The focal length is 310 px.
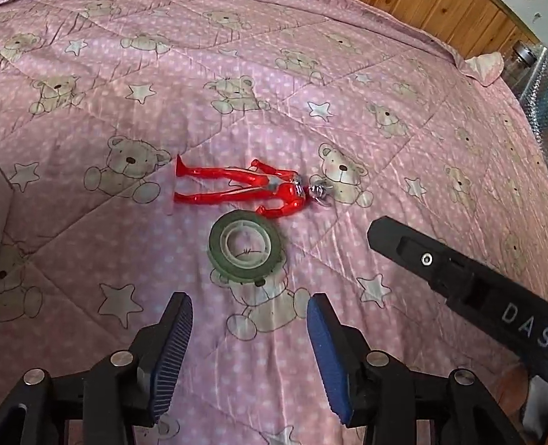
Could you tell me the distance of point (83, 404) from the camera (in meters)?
0.05

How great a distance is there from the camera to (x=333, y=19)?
45.1 centimetres

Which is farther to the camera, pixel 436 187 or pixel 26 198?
pixel 436 187

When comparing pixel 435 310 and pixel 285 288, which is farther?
pixel 435 310

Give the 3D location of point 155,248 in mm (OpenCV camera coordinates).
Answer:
(-75, 17, 185)

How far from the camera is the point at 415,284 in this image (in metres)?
0.23

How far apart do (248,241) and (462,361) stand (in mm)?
215

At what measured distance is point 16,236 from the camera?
0.15m

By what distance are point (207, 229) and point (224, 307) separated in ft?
0.18

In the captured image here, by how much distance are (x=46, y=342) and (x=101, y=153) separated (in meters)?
0.14

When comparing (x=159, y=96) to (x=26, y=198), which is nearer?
(x=26, y=198)

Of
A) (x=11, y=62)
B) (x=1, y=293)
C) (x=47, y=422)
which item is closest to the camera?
(x=47, y=422)

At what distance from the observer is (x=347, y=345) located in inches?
3.36

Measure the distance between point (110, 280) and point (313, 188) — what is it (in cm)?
16.4

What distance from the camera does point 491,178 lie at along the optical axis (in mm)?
365

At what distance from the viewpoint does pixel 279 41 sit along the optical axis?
354 mm

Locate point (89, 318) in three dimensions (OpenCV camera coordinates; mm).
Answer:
(-108, 58, 151)

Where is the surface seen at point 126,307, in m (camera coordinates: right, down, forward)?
(-0.087, 0.051, 0.162)

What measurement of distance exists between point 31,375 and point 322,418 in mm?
166

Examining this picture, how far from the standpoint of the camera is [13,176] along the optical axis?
0.558ft

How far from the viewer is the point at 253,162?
9.18 inches

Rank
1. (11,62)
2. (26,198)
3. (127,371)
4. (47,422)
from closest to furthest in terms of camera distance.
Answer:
(47,422), (127,371), (26,198), (11,62)

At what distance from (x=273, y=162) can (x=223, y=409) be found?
185 mm
